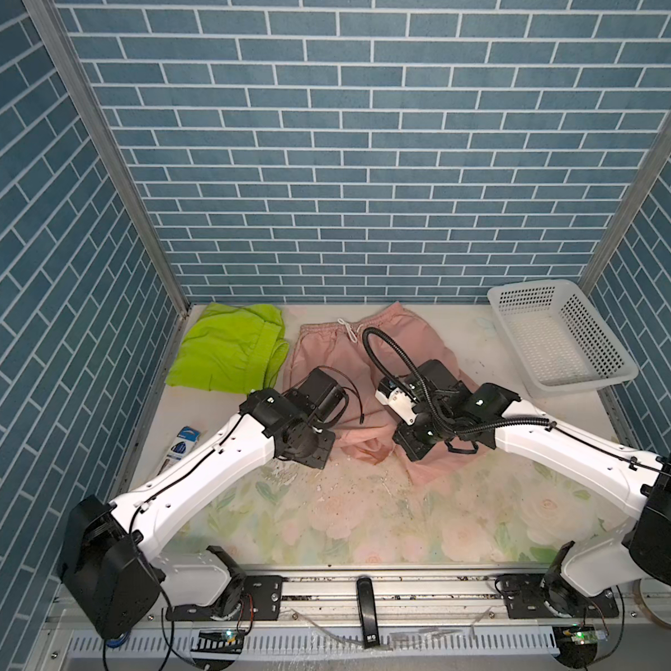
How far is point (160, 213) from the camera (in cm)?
104.9
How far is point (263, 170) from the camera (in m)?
0.96
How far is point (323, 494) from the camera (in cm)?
88.1
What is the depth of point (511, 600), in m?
0.75
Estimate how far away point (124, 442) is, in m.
1.00
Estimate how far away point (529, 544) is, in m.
0.82
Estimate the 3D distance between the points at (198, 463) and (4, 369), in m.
0.42
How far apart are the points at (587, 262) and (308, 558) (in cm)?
105.3
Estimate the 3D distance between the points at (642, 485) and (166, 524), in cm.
50.9
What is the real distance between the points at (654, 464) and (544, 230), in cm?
78.4
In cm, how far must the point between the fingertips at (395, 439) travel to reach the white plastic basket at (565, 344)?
64.0
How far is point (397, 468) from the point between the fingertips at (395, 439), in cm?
13.4
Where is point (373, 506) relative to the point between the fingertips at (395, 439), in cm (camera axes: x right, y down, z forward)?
-4.0, 15.5, 5.7
